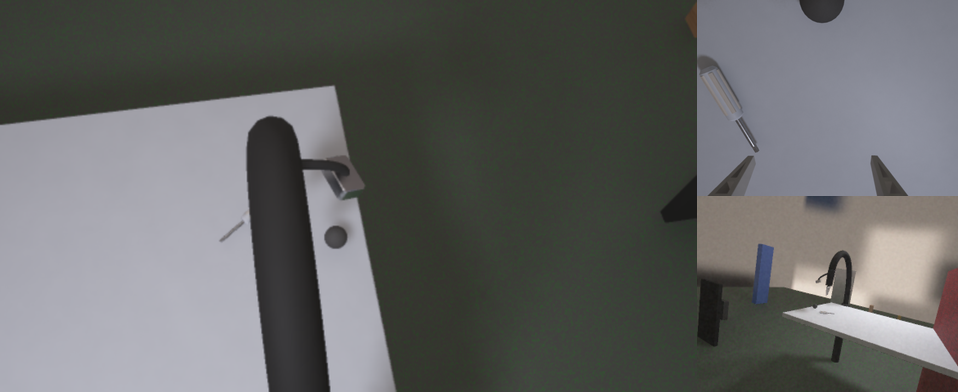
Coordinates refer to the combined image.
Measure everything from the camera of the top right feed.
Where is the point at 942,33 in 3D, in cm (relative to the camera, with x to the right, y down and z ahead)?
(12.1, -6.8, 21.1)

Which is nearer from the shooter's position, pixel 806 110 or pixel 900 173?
pixel 806 110

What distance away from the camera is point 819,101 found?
0.24 meters

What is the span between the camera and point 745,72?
0.743 feet

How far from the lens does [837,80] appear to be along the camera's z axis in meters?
0.23

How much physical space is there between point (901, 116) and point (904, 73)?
0.06m

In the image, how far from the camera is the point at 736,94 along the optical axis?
0.781 ft

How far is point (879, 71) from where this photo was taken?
229 millimetres

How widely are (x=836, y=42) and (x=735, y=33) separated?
0.343 ft

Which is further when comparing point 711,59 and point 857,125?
point 857,125

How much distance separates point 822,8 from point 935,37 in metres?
0.13

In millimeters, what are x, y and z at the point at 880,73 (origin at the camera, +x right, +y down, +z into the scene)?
(60, -28, 229)

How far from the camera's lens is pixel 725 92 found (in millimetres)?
220

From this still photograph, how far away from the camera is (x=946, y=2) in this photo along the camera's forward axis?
0.20 m

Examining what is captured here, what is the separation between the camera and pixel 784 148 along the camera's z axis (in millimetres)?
273

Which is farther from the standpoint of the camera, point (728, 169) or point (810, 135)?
point (728, 169)

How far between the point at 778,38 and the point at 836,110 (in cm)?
10.7

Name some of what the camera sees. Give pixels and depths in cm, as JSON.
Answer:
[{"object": "screwdriver", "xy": [725, 99], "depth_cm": 22.0}]
